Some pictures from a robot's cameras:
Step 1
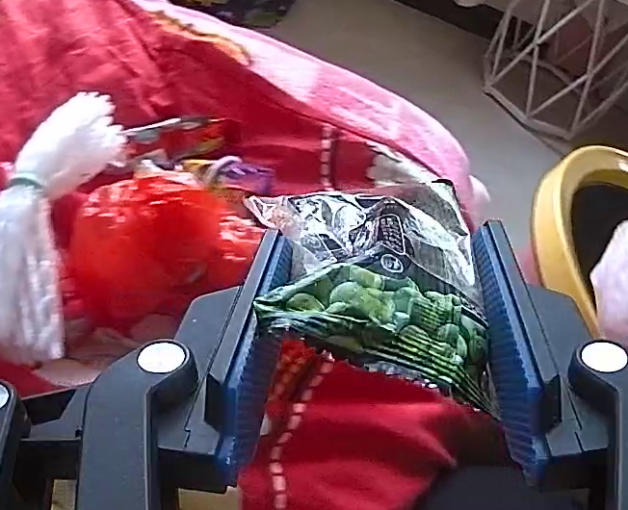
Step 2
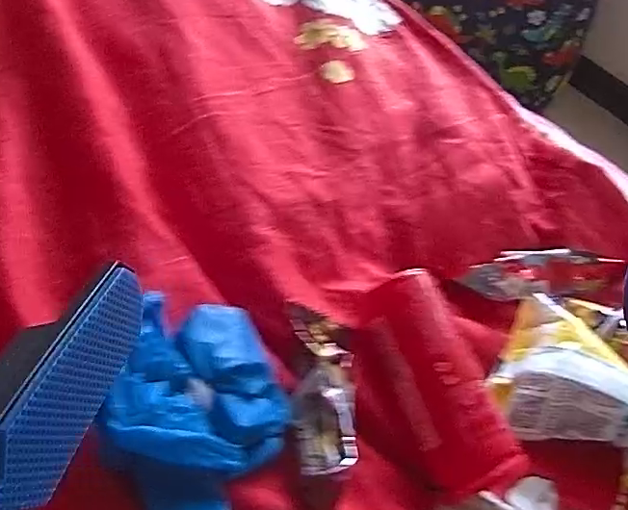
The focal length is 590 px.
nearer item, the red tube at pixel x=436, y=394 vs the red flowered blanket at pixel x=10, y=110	red tube
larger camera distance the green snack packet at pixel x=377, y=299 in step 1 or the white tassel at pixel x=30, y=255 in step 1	white tassel
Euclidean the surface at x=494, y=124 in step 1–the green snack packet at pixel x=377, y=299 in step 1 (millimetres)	1298
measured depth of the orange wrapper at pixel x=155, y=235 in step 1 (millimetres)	236
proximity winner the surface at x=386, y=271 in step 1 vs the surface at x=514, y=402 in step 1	surface at x=514, y=402 in step 1
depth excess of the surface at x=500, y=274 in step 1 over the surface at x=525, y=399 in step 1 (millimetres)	22
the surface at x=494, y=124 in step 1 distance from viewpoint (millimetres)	1297
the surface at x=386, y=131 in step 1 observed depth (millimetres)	422
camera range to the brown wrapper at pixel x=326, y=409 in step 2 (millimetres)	190
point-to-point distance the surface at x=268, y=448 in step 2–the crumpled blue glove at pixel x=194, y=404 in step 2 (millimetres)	29
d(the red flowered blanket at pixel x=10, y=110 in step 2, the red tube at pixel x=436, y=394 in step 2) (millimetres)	223
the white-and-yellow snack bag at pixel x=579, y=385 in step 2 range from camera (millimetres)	225
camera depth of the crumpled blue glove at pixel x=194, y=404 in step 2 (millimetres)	169
